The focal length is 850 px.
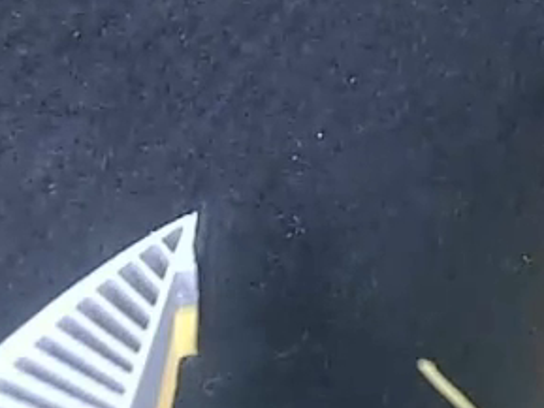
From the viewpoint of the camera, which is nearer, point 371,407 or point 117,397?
point 117,397

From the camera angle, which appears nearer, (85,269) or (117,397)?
(117,397)

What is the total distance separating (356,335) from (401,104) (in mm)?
46

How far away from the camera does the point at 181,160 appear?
0.160 m

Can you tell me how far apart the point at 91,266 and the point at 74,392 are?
0.210 feet

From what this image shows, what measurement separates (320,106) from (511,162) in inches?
1.64

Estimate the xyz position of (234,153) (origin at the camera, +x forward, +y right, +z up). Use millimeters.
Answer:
(162, -7, 10)

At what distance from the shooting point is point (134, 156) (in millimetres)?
158

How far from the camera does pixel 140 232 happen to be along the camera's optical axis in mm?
158

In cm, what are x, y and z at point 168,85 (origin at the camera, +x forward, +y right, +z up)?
(15.9, -1.9, 2.2)

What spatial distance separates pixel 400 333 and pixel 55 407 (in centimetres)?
9.0

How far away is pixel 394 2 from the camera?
0.168 metres

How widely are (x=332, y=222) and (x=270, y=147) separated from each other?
0.019 m

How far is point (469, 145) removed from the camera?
17.2 cm

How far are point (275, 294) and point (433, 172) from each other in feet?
0.130

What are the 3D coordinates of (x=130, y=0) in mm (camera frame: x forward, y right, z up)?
(157, -26, 38)

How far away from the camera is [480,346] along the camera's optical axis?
173 millimetres

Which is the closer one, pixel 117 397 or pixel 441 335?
pixel 117 397

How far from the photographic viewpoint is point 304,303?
6.50 inches

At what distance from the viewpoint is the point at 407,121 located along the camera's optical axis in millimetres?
169

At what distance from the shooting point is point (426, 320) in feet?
0.558
